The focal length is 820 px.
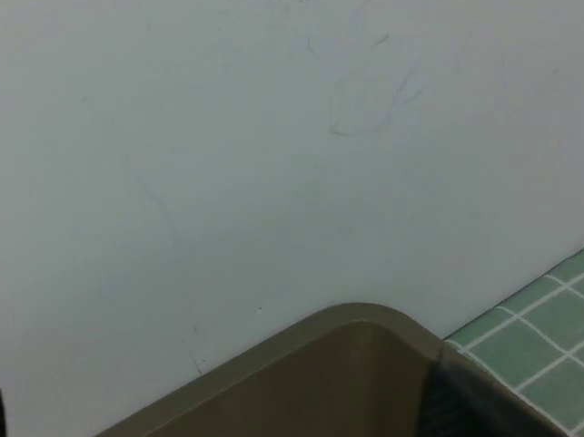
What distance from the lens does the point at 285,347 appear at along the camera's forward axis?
0.420 meters

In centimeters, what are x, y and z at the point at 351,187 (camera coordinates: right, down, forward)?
(3.0, -1.6, 41.6)

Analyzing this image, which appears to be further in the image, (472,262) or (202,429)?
(472,262)

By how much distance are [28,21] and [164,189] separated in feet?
0.319

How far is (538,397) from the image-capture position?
1.699 ft

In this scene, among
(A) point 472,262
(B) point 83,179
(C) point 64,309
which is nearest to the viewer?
(B) point 83,179

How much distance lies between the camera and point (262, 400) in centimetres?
41.7

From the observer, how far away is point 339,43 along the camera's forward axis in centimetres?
36.0

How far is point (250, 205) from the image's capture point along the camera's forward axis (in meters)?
0.372

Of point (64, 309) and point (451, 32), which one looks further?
point (451, 32)

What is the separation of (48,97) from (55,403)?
0.486 feet

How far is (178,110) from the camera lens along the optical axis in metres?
0.316

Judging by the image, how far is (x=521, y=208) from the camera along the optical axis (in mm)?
540

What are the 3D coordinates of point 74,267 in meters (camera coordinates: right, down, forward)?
(-0.087, 0.020, 0.320)

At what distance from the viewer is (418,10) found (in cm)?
38.3

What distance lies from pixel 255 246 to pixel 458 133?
0.450ft

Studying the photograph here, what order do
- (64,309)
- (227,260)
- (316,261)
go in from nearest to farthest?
(64,309) → (227,260) → (316,261)

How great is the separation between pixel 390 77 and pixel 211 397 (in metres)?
0.175

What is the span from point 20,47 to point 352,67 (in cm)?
16.2

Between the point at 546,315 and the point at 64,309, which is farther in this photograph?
the point at 546,315

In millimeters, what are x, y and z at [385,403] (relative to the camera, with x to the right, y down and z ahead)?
(50, 101, 457)

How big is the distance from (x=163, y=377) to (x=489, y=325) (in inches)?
10.14

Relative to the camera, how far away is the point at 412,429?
17.54 inches
